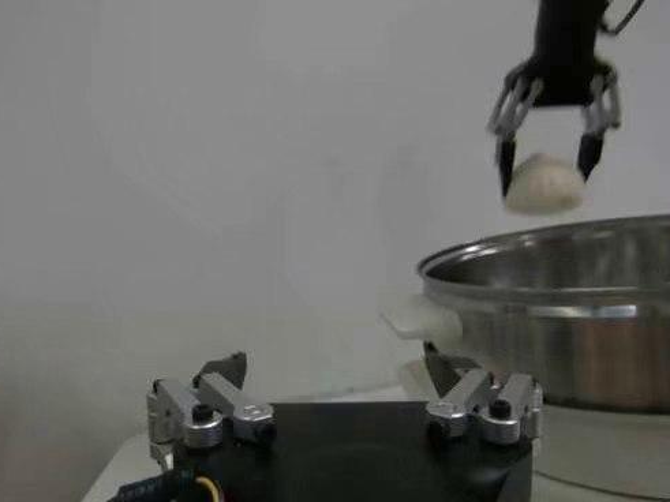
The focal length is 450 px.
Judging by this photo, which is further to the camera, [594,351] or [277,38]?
[277,38]

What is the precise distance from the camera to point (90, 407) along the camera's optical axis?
65.5cm

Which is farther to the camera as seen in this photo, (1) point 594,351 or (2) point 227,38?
(2) point 227,38

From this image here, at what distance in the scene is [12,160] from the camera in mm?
603

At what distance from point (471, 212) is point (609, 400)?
0.438 metres

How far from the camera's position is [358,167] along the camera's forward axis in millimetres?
652

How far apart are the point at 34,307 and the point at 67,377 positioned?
0.114 m

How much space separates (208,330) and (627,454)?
1.740 feet

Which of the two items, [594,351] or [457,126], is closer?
[594,351]

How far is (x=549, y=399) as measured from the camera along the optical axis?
0.286 m

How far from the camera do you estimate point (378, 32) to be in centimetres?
63.3

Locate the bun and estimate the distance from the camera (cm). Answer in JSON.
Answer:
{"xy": [546, 182], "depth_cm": 43.1}

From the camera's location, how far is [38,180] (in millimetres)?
610

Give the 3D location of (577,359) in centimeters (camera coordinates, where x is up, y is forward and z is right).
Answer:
(-6.4, 26.9, 14.3)

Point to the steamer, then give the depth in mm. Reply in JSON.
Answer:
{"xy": [596, 328], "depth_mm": 260}

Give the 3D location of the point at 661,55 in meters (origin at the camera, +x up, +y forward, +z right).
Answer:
(0.287, 0.679, 0.479)

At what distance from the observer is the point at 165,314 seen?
25.56 inches

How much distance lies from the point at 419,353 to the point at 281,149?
372 millimetres

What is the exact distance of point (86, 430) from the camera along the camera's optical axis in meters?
0.658
